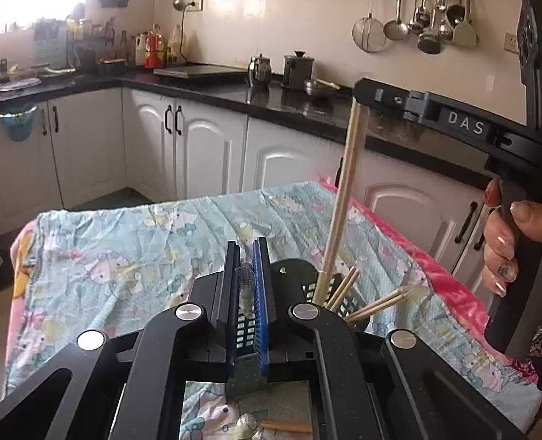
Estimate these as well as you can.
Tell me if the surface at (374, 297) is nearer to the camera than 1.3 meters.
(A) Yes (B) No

(A)

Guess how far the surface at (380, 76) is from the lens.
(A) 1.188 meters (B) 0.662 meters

(A)

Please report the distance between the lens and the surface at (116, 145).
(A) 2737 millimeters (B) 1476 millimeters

(B)

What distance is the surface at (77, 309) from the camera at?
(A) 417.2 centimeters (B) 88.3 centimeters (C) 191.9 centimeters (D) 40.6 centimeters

(D)

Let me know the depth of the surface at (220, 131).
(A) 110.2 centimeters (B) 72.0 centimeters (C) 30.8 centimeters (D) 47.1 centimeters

(A)

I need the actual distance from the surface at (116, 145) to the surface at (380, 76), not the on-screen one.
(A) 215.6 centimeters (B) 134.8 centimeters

(B)

